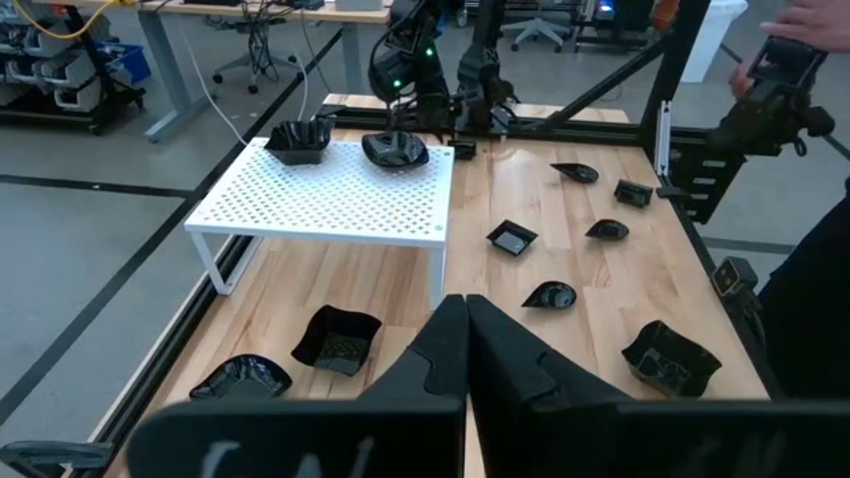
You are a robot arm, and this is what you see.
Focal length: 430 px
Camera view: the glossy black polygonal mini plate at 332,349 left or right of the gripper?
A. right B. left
B
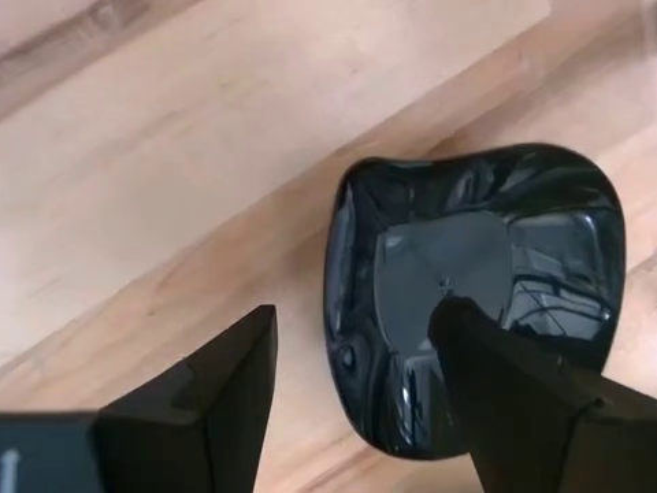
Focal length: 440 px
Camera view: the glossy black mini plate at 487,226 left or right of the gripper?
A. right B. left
A
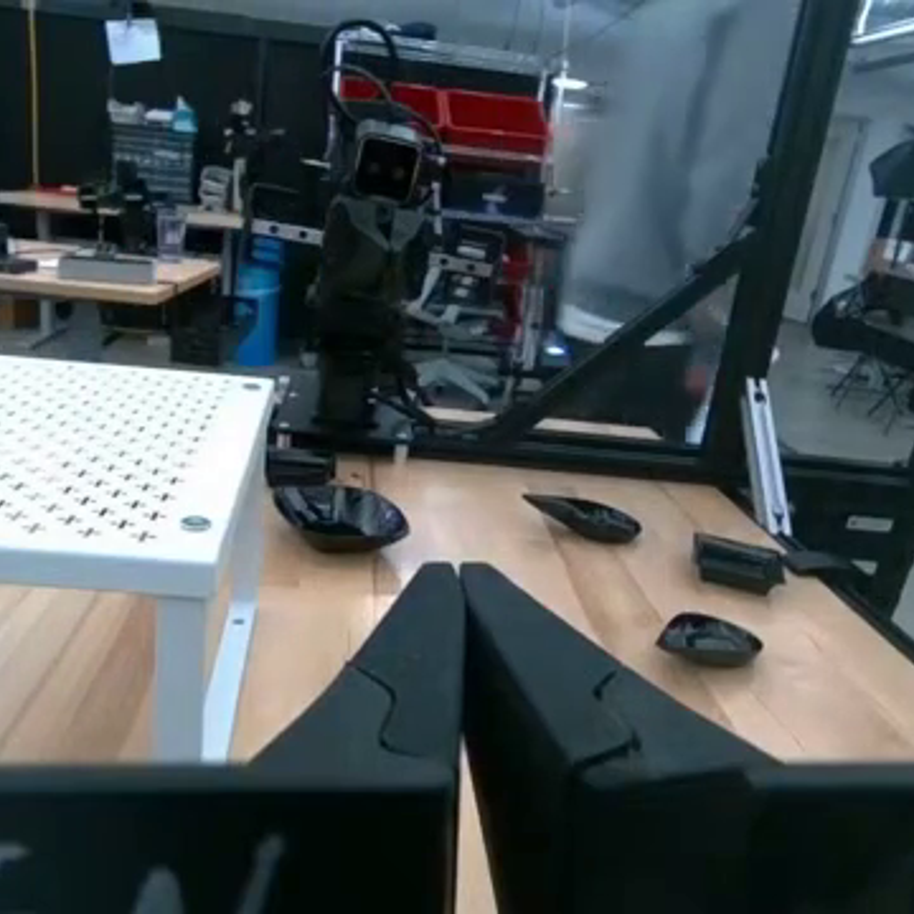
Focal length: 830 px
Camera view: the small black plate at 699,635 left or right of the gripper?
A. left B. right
B
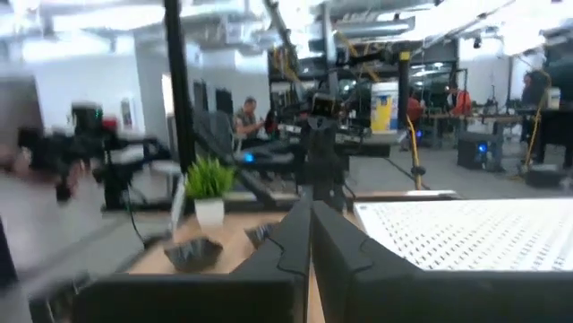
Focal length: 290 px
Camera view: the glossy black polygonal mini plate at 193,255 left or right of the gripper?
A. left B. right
A
